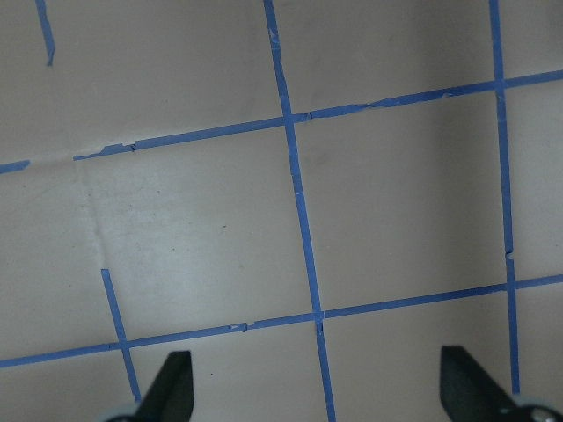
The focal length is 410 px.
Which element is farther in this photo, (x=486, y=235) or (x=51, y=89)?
(x=486, y=235)

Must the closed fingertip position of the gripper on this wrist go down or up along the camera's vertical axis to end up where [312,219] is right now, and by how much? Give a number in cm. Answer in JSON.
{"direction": "up", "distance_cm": 5.0}

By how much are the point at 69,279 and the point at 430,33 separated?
50.7 centimetres

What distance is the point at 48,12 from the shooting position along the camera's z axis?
0.44 m

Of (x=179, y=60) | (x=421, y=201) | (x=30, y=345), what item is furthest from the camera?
(x=30, y=345)

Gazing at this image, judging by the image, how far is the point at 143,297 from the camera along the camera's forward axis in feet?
1.66

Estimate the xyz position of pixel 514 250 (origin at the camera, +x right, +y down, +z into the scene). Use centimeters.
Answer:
(28.2, 4.6, 49.6)

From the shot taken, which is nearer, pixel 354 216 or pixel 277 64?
pixel 277 64

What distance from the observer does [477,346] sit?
20.57 inches

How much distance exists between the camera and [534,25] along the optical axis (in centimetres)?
44.1

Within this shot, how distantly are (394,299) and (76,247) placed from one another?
0.39 meters

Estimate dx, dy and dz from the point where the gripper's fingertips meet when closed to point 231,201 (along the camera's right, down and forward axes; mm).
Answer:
(-72, -70, 321)

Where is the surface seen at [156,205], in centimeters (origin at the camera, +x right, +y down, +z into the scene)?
(-14.9, -0.9, 48.2)

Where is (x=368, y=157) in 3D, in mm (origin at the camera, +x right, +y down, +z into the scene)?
(99, -63, 472)

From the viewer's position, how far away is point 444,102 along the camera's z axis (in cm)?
45.9

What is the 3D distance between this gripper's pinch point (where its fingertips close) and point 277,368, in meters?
0.40

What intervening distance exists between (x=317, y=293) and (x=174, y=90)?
292 mm

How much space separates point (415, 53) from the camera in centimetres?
44.7

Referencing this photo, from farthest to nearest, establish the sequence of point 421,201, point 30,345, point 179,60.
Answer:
point 30,345 > point 421,201 > point 179,60

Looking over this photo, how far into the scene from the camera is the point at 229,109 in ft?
1.51

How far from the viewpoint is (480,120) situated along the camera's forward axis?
463mm

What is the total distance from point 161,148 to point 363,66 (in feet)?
0.80

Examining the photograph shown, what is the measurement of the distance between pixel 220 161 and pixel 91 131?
0.15m

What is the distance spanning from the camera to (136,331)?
0.52 meters

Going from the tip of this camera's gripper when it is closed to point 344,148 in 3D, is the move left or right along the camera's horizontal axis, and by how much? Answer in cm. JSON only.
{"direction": "right", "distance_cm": 5.9}

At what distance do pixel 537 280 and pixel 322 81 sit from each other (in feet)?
1.18

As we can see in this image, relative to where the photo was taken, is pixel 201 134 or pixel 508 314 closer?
pixel 201 134
